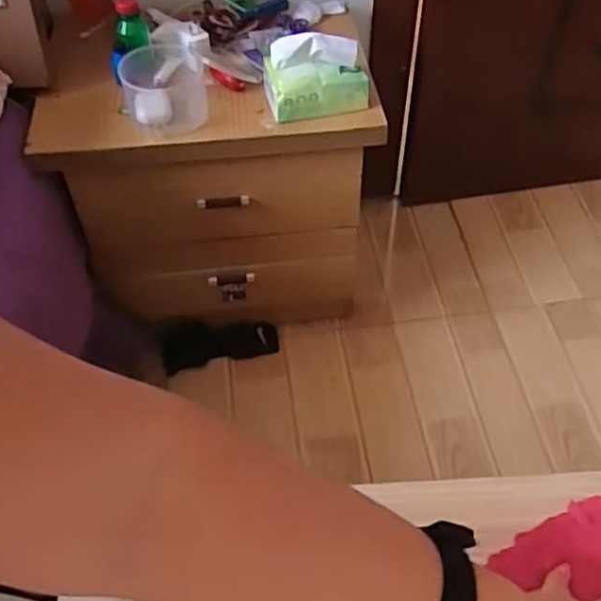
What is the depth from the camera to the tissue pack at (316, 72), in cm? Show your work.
Edges: (263, 78), (369, 78)
Actual span parallel to the image plane: about 13.9 cm
Span in pixels = 369 - 263 = 106 px
Focal length: about 680 px
Depth = focal length * actual span / span in pixels = 680 * 13.9 / 106 = 89.2 cm
